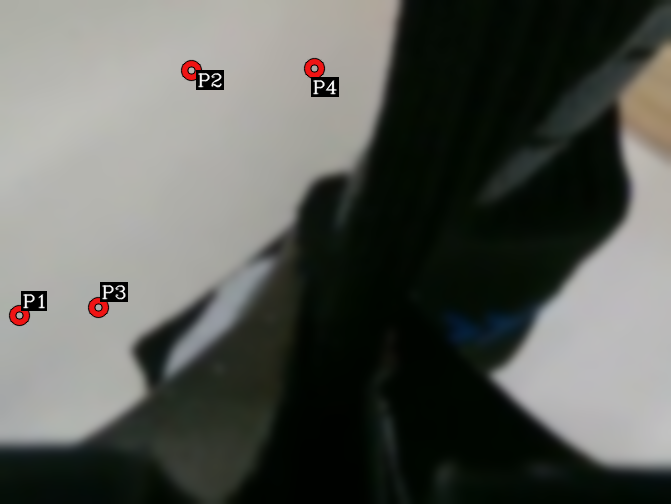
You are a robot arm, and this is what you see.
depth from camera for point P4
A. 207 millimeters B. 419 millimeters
B
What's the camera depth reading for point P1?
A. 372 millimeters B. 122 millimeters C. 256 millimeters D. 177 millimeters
A
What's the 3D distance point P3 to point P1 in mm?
29 millimeters.
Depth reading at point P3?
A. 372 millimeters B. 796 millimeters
A
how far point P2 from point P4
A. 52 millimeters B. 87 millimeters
A
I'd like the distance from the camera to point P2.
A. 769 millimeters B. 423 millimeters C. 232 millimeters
B
